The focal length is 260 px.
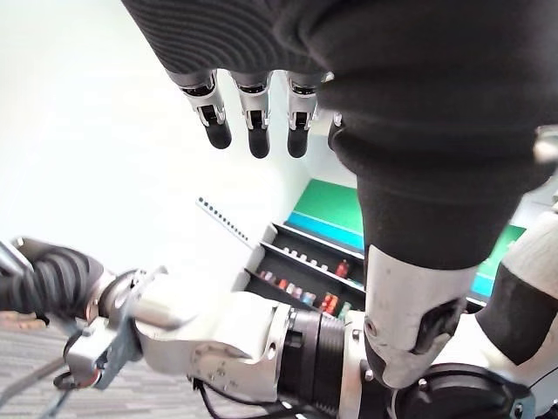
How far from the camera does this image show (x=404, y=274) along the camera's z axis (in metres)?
0.08

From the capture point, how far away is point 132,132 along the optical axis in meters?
1.41

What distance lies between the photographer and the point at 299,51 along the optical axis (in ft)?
0.22

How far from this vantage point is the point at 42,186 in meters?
1.20

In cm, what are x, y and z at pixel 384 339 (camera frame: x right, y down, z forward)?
(3.8, 4.7, 10.2)

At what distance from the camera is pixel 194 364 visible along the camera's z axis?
0.20 meters

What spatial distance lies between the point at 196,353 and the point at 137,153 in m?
1.54

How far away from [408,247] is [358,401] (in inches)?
5.80

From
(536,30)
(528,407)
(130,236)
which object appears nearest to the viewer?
(536,30)

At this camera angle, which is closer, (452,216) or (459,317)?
(452,216)

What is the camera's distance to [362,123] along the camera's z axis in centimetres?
6.3

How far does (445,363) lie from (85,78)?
1.61 m

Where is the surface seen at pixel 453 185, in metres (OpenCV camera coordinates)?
(0.037, -0.007, 0.059)

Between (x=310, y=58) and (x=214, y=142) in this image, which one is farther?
(x=214, y=142)

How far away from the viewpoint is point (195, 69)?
9.0 cm

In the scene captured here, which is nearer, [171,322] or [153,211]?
[171,322]

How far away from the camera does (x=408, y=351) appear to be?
98mm

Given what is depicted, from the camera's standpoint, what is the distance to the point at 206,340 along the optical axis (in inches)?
7.59

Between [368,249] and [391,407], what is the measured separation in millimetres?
139

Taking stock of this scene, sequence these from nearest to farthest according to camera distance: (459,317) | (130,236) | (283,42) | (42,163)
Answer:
(283,42), (459,317), (42,163), (130,236)

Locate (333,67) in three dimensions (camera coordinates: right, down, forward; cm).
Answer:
(1.1, -3.4, 5.9)

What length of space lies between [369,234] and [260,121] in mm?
115

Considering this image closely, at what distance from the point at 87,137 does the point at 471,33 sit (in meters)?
1.61
